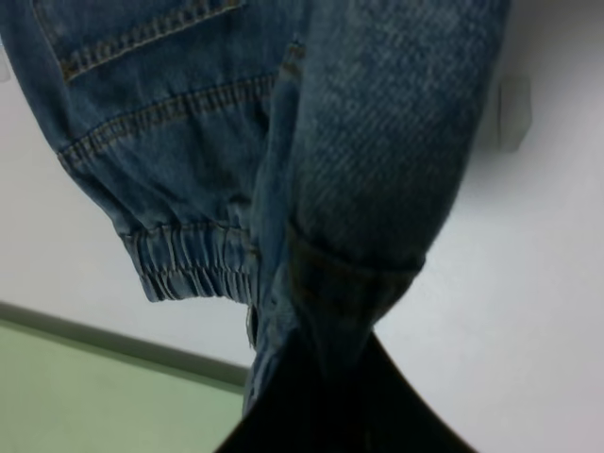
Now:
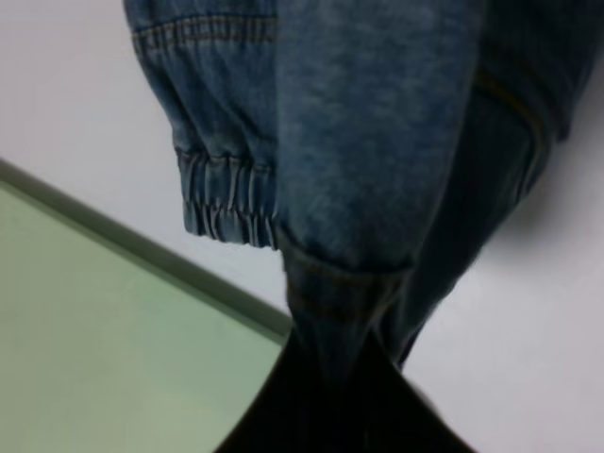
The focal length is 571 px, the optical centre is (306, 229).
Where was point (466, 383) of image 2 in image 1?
hidden
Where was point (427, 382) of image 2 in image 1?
hidden
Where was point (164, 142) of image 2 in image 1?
[111, 240]
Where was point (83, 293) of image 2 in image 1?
[73, 381]
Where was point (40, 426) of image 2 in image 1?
out of view
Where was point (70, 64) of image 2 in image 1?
[24, 195]
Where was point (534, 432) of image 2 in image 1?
[453, 411]
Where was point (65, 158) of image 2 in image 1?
[36, 271]
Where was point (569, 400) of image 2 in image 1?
[470, 378]
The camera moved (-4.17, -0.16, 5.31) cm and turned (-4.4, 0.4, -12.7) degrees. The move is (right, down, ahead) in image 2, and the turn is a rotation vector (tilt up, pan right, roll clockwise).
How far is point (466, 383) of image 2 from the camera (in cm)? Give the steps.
Match in image 1: hidden, so can't triangulate
Depth ≈ 24.0 cm
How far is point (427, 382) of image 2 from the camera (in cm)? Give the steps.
Match in image 1: hidden, so can't triangulate
Depth ≈ 24.7 cm
